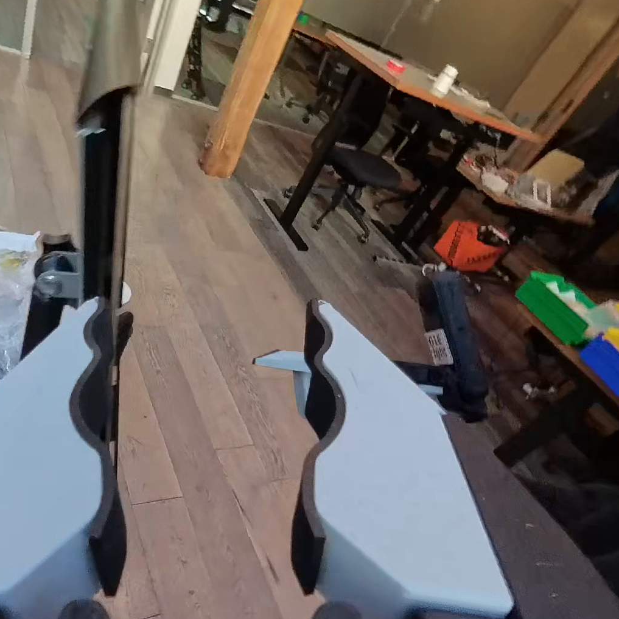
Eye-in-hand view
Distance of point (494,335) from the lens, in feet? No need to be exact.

12 feet.

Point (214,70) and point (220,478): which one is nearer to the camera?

Point (220,478).

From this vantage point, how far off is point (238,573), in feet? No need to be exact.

4 feet.

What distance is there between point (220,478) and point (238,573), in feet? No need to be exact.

1 foot.

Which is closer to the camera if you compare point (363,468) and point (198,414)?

Point (363,468).

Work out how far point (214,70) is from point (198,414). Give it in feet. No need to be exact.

14 feet.

